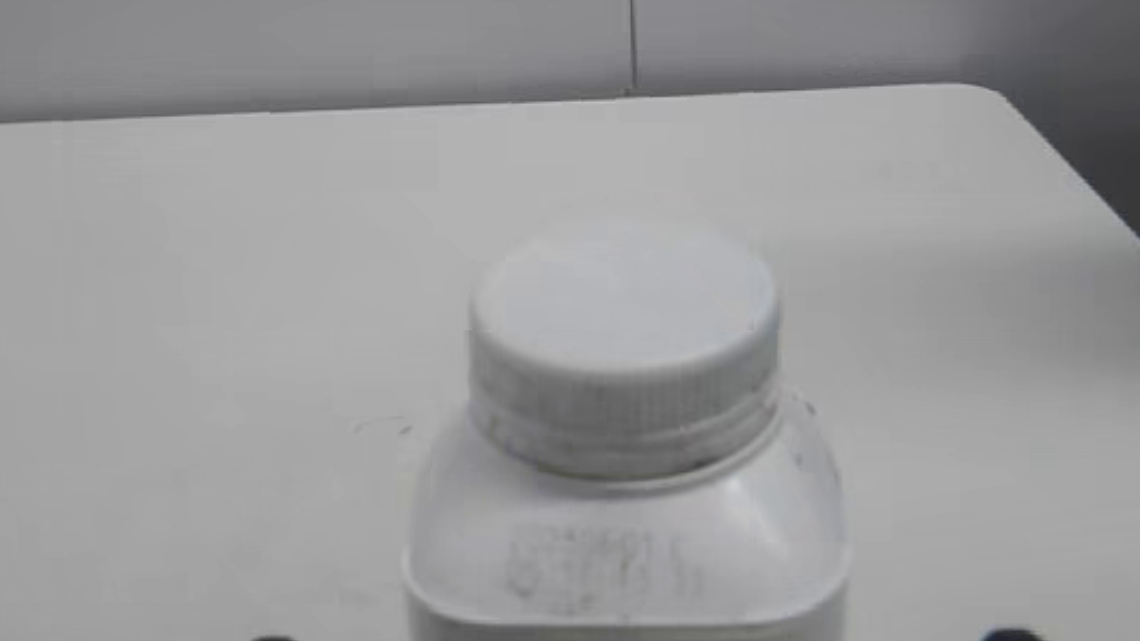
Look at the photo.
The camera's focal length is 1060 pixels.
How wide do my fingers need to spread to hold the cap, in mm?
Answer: 37
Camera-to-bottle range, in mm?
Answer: 125
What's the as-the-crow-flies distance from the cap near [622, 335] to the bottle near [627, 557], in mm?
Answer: 26
